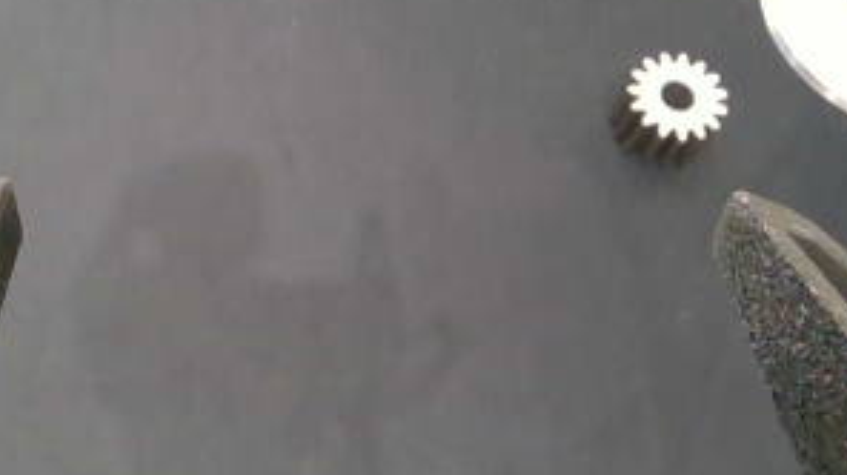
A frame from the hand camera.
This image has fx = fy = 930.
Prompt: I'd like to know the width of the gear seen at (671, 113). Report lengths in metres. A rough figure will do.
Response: 0.05

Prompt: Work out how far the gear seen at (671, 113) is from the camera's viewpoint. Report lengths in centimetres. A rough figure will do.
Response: 39

